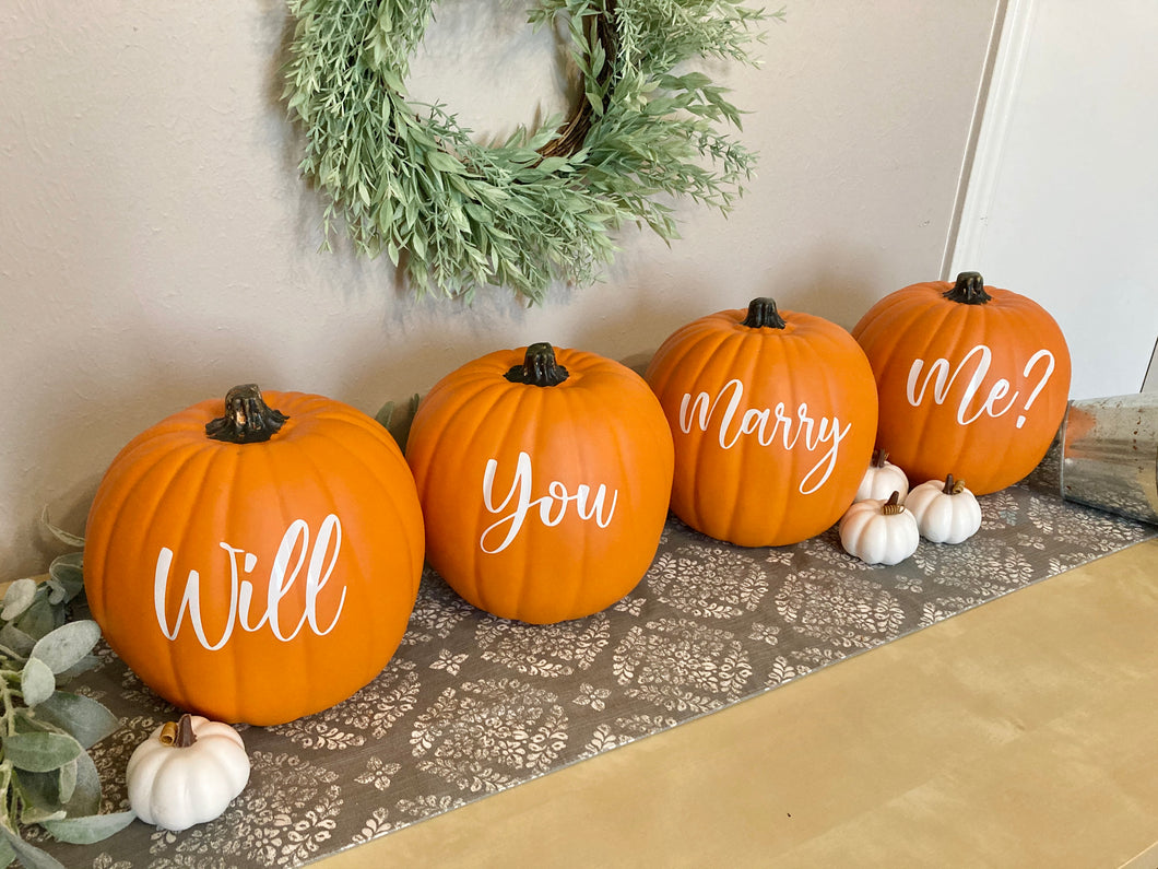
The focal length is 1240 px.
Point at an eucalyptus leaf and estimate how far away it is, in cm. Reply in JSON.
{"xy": [90, 828], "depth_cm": 78.6}
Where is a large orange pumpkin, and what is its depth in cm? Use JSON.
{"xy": [256, 555], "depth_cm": 84.0}
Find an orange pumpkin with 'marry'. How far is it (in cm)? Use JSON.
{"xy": [765, 422], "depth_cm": 106.9}
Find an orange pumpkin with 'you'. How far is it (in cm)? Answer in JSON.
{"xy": [541, 480], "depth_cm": 95.2}
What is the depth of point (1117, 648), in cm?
102.6
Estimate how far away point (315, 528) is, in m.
0.853
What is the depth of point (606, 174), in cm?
109.9
